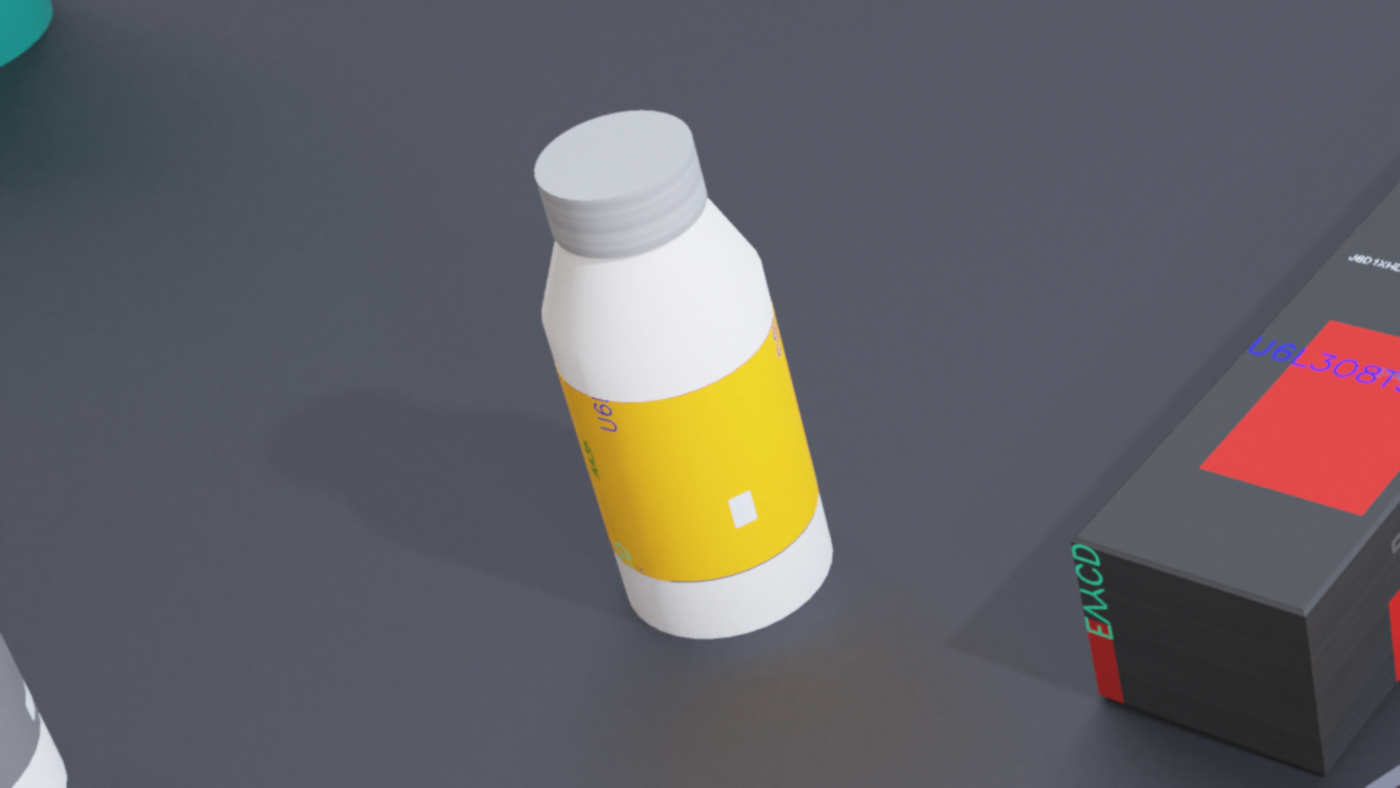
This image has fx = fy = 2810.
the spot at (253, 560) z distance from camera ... 617 mm
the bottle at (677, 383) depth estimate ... 525 mm
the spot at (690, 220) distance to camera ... 519 mm
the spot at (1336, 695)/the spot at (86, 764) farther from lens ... the spot at (86, 764)
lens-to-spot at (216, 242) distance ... 731 mm
